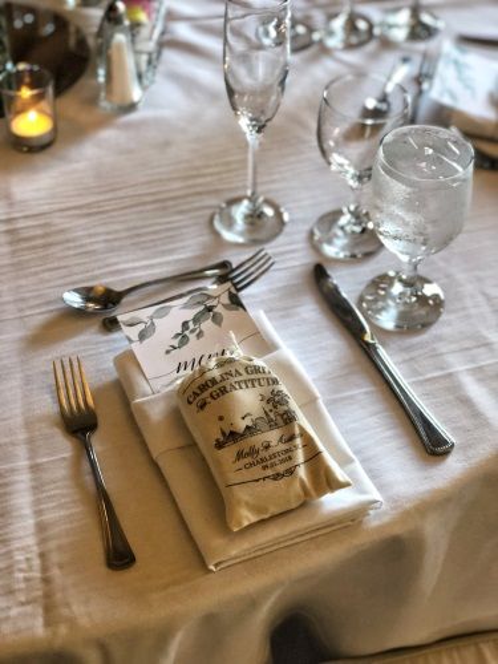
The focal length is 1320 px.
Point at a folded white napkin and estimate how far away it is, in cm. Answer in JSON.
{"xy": [202, 481], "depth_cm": 97.8}
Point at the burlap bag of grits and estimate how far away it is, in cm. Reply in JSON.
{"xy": [255, 440], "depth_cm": 95.7}
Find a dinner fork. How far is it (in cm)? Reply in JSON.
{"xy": [83, 429], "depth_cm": 103.2}
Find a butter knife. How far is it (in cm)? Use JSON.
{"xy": [384, 365], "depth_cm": 108.9}
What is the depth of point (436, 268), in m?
1.196
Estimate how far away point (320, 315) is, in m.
1.141
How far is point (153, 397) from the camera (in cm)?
103.0
